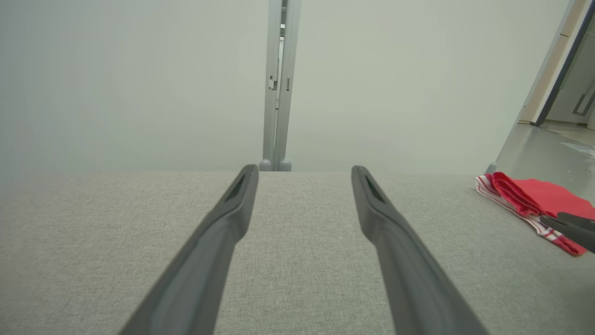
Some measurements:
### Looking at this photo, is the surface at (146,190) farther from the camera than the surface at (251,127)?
no

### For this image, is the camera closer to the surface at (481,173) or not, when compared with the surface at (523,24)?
no

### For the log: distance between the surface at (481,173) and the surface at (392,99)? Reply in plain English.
Somewhere around 60.4 cm.

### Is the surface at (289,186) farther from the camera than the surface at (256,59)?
no

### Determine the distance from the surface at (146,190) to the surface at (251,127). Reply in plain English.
~40.0 cm

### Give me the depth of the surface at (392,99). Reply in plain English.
It's 74.0 cm away.

